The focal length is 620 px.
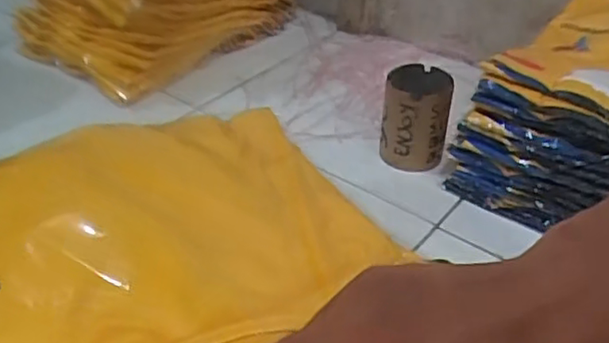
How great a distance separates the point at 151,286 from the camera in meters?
0.30

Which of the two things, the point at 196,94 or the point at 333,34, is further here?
the point at 333,34

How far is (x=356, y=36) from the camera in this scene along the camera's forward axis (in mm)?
1115

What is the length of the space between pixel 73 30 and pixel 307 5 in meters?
0.45

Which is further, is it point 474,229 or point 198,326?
point 474,229

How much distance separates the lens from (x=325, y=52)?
1.07m

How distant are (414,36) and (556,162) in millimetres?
510

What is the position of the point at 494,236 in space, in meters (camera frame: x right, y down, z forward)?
(0.223, 0.076, 0.723)

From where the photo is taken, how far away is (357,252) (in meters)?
0.34

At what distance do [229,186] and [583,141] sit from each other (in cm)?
41.1

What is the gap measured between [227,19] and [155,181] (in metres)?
0.70

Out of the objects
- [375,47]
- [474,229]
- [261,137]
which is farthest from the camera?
[375,47]

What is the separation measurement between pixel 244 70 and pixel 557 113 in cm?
54.3

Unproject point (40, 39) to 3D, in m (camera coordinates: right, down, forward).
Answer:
(-0.408, -0.205, 0.972)

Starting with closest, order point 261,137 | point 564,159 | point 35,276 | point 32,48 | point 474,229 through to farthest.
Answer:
point 35,276 → point 261,137 → point 564,159 → point 474,229 → point 32,48

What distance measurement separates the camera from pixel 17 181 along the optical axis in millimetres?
359

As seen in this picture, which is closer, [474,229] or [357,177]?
[474,229]

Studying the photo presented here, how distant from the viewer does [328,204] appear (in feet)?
1.26

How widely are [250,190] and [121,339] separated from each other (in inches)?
4.96

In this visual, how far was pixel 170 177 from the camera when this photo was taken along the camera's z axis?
1.211ft

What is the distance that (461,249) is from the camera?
709 mm

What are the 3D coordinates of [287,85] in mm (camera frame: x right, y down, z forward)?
(-26, -134, 964)

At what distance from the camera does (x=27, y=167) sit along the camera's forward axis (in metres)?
0.36
